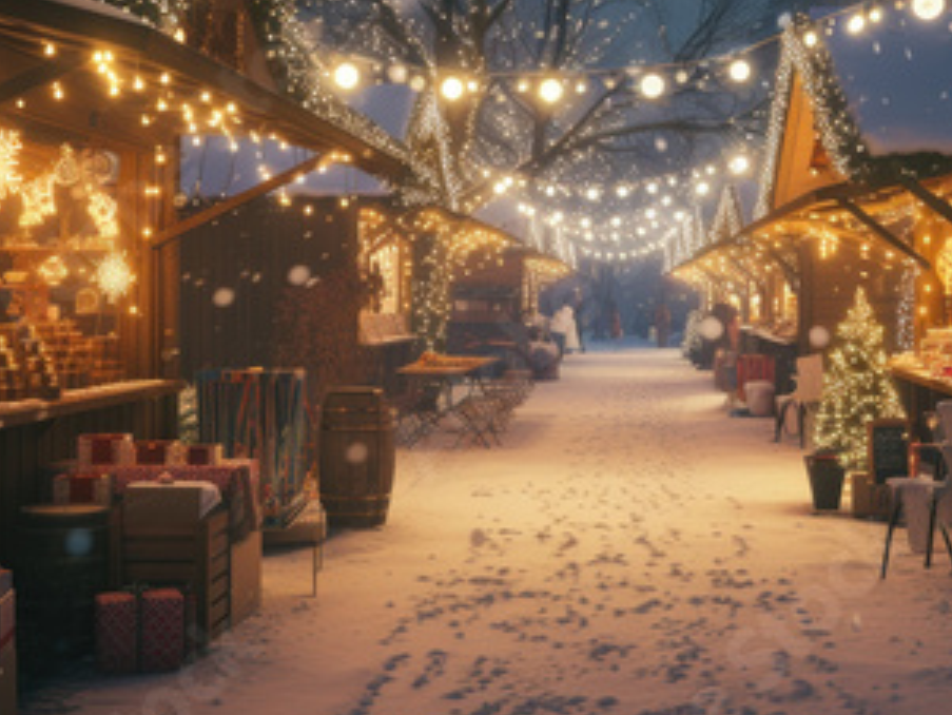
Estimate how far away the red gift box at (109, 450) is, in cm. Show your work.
Opposite edges: (76, 451), (135, 449)
Actual size ≈ 35.6 cm
Size in pixels = √((135 - 76)² + (451 - 449)²) = 59 px
Focal length ≈ 1250 px
Distance = focal length · actual size / size in pixels = 1250 · 35.6 / 59 = 754.2 cm
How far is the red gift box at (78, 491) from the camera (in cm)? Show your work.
Opposite edges: (51, 487), (111, 488)
Actual size ≈ 33.0 cm
Size in pixels = √((111 - 51)² + (488 - 487)²) = 60 px
Distance = focal length · actual size / size in pixels = 1250 · 33.0 / 60 = 687.5 cm
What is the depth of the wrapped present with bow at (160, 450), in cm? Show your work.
Opposite edges: (134, 452), (186, 452)
Actual size ≈ 32.8 cm
Size in pixels = 186 - 134 = 52 px
Distance = focal length · actual size / size in pixels = 1250 · 32.8 / 52 = 788.5 cm
